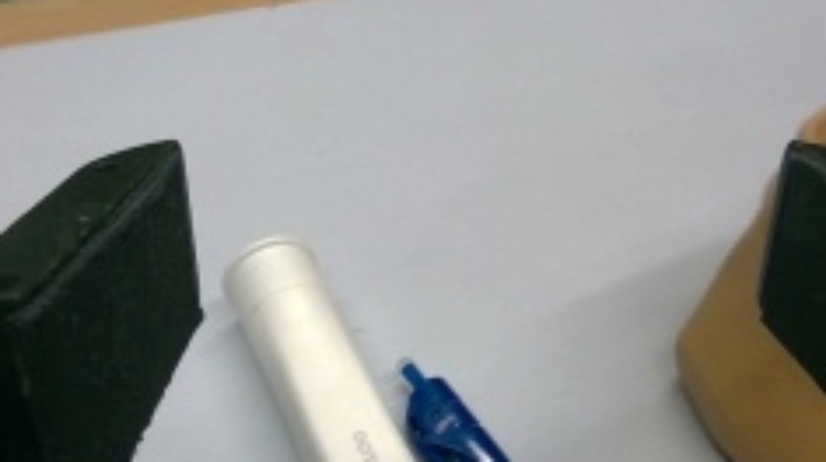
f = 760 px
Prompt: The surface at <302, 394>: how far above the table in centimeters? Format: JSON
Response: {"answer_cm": 1.9}

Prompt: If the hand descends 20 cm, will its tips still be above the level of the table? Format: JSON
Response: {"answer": false}

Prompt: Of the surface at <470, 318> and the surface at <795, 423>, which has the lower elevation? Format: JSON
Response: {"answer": "surface at <470, 318>"}

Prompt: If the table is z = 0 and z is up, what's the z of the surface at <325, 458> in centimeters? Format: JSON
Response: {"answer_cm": 1.8}

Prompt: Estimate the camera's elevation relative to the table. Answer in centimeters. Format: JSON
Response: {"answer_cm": 16.1}

